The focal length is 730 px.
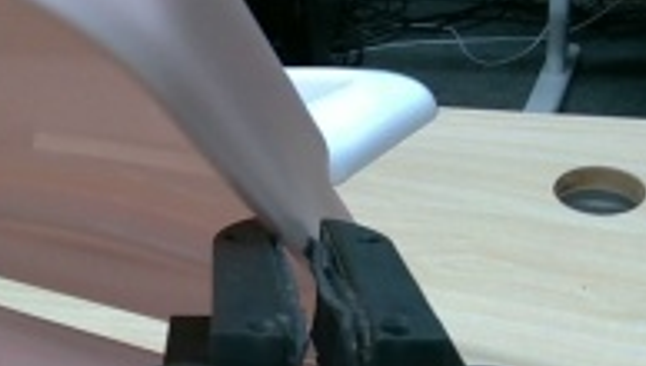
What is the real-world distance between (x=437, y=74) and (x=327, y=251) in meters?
1.860

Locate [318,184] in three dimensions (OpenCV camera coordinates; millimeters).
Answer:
(-1, 0, 126)

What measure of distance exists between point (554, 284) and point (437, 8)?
1.932m

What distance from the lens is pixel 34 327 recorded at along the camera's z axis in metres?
0.238

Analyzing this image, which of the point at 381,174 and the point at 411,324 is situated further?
the point at 381,174

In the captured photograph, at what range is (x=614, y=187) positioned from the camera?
0.472 meters

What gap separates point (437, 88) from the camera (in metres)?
1.862

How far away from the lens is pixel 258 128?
0.343 feet

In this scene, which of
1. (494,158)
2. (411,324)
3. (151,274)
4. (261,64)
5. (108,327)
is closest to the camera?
(411,324)

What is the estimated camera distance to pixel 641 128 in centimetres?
50.2

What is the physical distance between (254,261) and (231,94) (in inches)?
0.89

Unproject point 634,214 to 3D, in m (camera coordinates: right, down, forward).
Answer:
(0.173, 0.019, 0.431)

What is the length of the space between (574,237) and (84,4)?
1.258 ft

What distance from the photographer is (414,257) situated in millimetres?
424

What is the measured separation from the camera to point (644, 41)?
73.83 inches

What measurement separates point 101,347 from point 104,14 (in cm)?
17.1

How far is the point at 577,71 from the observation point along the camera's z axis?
180.4 cm

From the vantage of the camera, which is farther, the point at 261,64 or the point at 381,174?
the point at 381,174

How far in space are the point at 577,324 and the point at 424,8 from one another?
1972 millimetres

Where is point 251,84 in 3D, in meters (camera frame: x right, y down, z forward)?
(-0.011, -0.014, 0.105)

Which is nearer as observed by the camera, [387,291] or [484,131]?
[387,291]

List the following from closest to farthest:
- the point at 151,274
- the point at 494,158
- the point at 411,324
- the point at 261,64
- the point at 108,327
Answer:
the point at 411,324 < the point at 261,64 < the point at 151,274 < the point at 108,327 < the point at 494,158

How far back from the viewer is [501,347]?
1.189 feet
